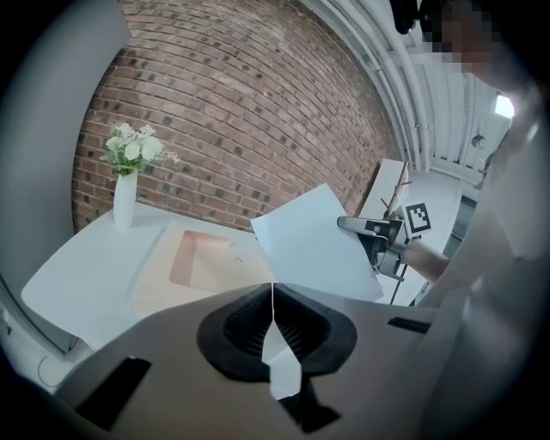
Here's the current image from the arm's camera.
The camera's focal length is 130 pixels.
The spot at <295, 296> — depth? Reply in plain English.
The spot at <295, 296> sits about 80 mm away.
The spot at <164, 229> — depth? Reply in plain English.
The spot at <164, 229> sits about 424 mm away.
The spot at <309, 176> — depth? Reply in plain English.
The spot at <309, 176> sits about 863 mm away.
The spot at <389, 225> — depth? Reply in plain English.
The spot at <389, 225> sits about 198 mm away.
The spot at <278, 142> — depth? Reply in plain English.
The spot at <278, 142> sits about 673 mm away.
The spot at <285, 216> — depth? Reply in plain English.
The spot at <285, 216> sits about 295 mm away.
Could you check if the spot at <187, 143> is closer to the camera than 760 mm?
yes
